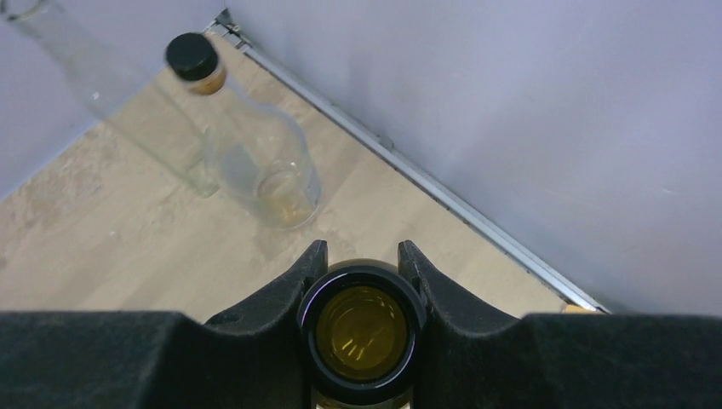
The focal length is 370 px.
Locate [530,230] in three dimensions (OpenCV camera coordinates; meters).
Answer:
(0.188, 0.023, 0.425)

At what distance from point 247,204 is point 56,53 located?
0.176m

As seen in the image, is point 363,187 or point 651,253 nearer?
point 651,253

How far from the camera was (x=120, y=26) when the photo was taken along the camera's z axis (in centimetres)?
45.4

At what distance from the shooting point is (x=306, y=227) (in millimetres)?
438

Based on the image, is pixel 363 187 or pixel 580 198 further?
pixel 363 187

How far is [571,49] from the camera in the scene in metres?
0.232

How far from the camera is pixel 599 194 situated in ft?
1.015

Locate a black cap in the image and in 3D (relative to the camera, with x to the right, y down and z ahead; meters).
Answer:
(192,56), at (-0.099, -0.087, 0.207)

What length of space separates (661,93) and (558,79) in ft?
0.199

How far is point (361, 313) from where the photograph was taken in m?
0.095

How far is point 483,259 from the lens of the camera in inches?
16.63

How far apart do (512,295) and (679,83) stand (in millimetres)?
262

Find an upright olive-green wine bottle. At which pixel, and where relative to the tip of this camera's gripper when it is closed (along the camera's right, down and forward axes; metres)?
(361, 332), offset (0.000, 0.016, -0.055)

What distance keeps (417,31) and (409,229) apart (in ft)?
0.699

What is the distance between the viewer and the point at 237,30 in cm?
57.2

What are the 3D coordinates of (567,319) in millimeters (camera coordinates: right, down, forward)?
(19, 10, 35)

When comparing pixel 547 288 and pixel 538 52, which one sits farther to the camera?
pixel 547 288

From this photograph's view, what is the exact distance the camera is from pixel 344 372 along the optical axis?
3.58 inches
